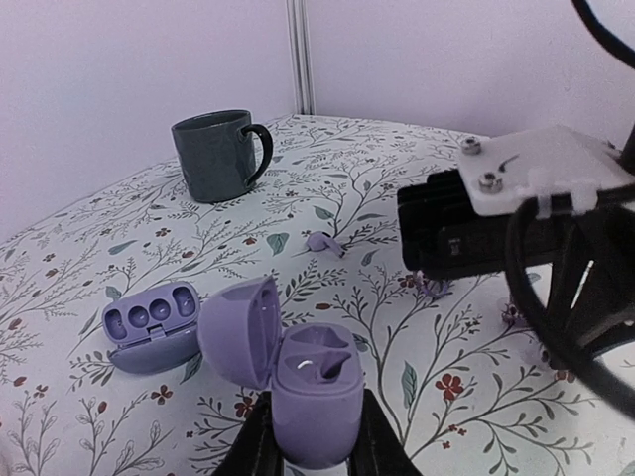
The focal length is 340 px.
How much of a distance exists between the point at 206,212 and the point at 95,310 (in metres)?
0.159

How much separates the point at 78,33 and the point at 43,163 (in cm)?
19.4

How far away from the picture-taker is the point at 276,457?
0.066m

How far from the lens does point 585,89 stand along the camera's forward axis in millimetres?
420

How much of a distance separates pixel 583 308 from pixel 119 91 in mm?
578

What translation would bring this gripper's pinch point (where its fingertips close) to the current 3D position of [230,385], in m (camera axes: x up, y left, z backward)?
(-0.029, 0.045, -0.071)

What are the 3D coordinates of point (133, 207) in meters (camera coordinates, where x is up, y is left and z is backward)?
(0.032, 0.223, -0.376)

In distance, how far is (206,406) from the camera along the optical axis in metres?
0.153

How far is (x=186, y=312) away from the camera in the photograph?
19.3 cm

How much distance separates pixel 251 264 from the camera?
10.23 inches

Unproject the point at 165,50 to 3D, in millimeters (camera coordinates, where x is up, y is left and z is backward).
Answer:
(305, 249, -468)

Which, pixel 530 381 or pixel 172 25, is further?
pixel 172 25

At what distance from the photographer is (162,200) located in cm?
38.6

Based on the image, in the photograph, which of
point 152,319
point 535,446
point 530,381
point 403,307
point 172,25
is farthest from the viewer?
point 172,25

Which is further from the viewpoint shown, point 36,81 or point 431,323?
point 36,81

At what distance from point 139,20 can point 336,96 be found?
459 millimetres

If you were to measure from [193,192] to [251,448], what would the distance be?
0.336 metres

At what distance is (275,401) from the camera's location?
0.064 metres

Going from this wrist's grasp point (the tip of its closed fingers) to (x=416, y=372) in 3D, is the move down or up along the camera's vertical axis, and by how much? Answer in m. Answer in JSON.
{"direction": "down", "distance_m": 0.021}

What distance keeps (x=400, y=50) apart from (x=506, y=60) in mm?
212

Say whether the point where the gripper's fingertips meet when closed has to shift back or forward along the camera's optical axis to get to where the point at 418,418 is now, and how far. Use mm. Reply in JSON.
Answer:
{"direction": "forward", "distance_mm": 45}

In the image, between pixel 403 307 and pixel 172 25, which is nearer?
pixel 403 307

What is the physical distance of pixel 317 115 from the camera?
78.9 cm

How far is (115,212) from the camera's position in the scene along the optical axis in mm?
371

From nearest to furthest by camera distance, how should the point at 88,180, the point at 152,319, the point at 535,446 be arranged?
the point at 535,446 → the point at 152,319 → the point at 88,180

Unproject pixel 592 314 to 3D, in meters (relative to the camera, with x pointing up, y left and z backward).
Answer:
(-0.031, -0.107, -0.097)

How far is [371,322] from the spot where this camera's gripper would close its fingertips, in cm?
10.9
